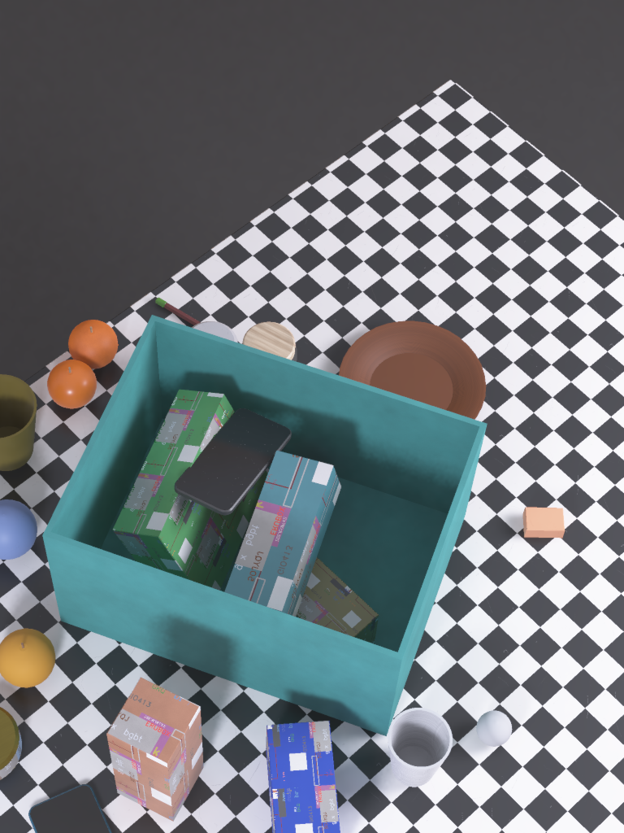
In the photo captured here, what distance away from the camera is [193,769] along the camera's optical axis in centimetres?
189.5

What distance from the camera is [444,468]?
2029 mm

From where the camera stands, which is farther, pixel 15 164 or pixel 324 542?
pixel 15 164

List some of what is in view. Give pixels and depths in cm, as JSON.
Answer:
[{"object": "cup", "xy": [418, 745], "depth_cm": 195.8}]

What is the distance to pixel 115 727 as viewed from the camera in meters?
1.77

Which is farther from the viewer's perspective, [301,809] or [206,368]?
[206,368]

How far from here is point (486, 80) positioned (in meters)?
3.36

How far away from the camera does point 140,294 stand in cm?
307.9

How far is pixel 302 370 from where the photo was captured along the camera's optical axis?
1959mm

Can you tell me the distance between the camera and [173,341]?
2.00 meters

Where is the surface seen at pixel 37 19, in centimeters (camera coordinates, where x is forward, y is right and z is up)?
(340.2, -53.5, 77.4)

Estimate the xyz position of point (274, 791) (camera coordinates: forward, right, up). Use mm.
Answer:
(1854, -40, -398)

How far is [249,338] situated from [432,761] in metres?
0.54

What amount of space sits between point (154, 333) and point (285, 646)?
0.40 metres

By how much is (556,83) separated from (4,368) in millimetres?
1204

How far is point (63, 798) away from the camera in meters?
1.91

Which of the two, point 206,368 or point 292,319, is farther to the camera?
point 292,319

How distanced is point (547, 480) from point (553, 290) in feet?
0.94
